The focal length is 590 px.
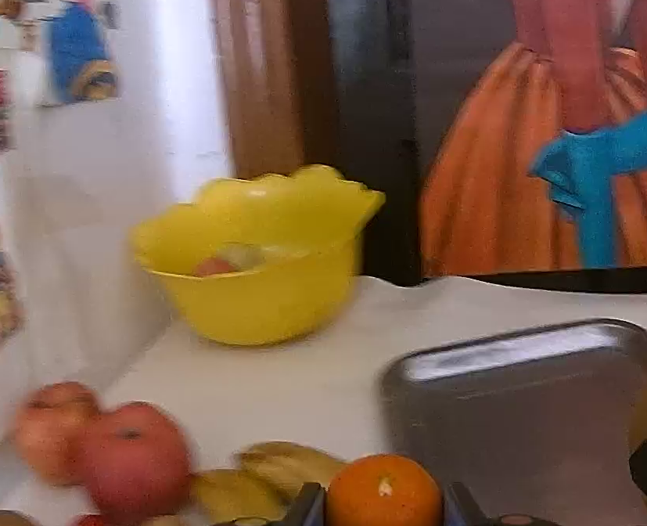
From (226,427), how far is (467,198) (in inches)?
21.87

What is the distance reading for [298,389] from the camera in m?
0.42

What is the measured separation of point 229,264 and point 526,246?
1.636ft

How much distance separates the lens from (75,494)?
1.060 ft

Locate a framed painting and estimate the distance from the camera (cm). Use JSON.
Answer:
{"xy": [591, 73], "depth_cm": 75.0}

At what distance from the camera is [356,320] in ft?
1.72

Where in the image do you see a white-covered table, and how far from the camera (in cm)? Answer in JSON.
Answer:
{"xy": [301, 378], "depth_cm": 43.5}

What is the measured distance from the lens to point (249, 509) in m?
0.26

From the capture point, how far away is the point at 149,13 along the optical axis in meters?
0.56

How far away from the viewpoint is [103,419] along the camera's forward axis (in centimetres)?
30.1

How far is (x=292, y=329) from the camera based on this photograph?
18.91 inches

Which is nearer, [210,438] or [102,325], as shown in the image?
[210,438]

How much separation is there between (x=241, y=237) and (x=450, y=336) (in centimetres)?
24.1

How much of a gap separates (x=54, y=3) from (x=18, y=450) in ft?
1.14

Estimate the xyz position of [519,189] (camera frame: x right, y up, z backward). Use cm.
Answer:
(28.2, 11.2, -80.9)

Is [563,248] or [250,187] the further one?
[563,248]

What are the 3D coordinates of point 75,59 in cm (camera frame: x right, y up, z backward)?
(-21.4, 18.1, -44.7)

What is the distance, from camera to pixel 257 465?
29.5 cm

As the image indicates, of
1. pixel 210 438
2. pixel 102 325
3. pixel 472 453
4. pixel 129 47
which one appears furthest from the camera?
pixel 129 47
